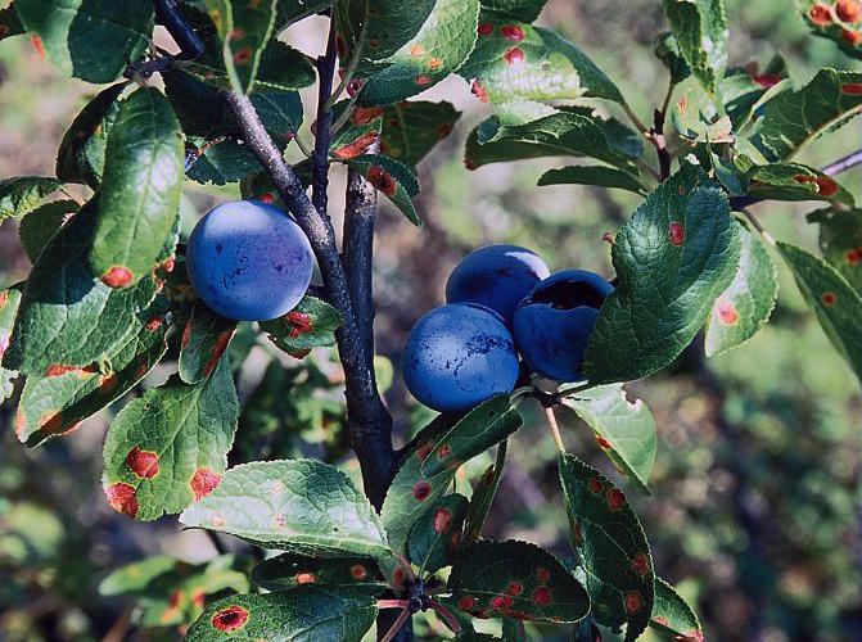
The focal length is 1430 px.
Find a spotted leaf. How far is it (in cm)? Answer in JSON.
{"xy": [171, 446], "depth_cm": 16.1}
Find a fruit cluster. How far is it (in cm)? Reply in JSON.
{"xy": [500, 328], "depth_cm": 17.4}
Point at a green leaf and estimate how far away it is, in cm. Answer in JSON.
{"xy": [664, 277], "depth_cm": 16.0}
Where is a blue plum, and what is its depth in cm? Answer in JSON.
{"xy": [249, 261], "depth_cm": 15.1}
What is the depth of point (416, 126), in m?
0.202
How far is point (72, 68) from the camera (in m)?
0.134
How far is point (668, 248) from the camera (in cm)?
15.9
